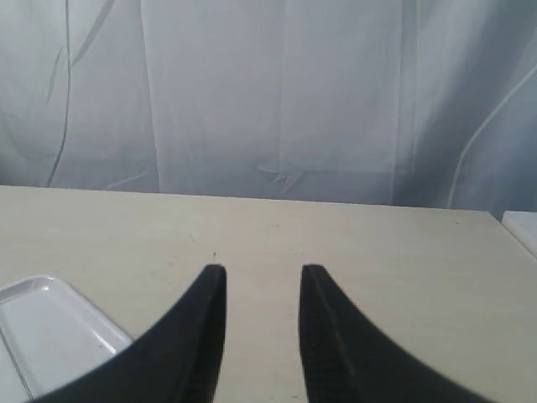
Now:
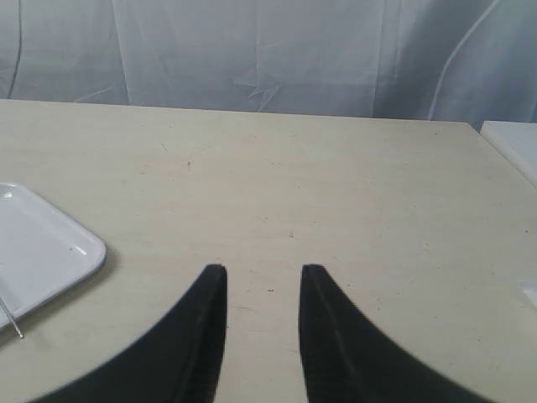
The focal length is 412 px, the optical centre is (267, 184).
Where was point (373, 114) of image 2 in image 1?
[393, 202]
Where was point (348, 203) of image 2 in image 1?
[370, 299]
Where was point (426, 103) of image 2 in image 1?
[445, 190]
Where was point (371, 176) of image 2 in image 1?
[392, 270]
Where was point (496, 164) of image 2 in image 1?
[518, 259]
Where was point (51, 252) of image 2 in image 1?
[82, 349]
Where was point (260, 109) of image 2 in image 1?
[282, 194]
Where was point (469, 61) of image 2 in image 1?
[485, 151]
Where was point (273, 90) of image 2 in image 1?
[294, 176]
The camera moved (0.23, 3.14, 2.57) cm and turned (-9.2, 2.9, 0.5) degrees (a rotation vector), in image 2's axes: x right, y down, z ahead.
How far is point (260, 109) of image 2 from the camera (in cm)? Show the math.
In image 1: (282, 194)
Lens distortion: small
Corrected for the turn = (282, 194) rotated by (9.2, -2.9, -0.5) degrees = (261, 127)
Shift in y = 127 − 109 = 18 px
Pixels from centre = 127 − 184 = -57 px
Depth = (focal length × move down − pixels from centre × move ahead) / shift = (412 × 3.14 − (-57) × 2.57) / 18 = (1293.68 − (-146.49)) / 18 = 1440.17 / 18 = 80.0 cm
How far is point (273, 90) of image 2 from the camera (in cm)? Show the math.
In image 1: (294, 176)
Lens distortion: small
Corrected for the turn = (294, 176) rotated by (9.2, -2.9, -0.5) degrees = (273, 109)
Shift in y = 109 − 90 = 19 px
Pixels from centre = 109 − 184 = -75 px
Depth = (focal length × move down − pixels from centre × move ahead) / shift = (412 × 3.14 − (-75) × 2.57) / 19 = (1293.68 − (-192.75)) / 19 = 1486.43 / 19 = 78.2 cm
